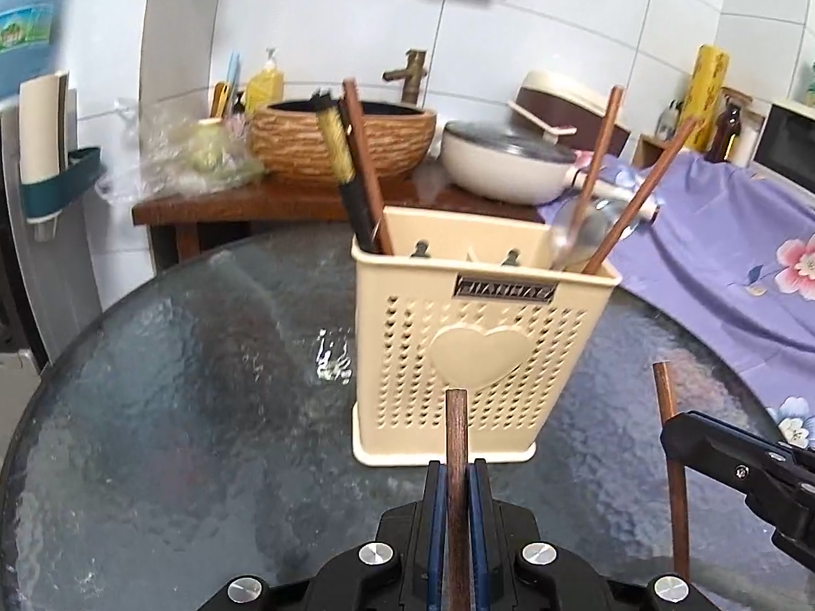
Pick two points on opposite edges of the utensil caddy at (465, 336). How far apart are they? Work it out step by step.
Physical size ≈ 13.0 cm
Opposite edges: (356, 336), (589, 336)
Size in pixels = 589 − 356 = 233 px
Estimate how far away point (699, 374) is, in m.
0.456
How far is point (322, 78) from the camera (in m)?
0.877
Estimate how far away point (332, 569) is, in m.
0.074
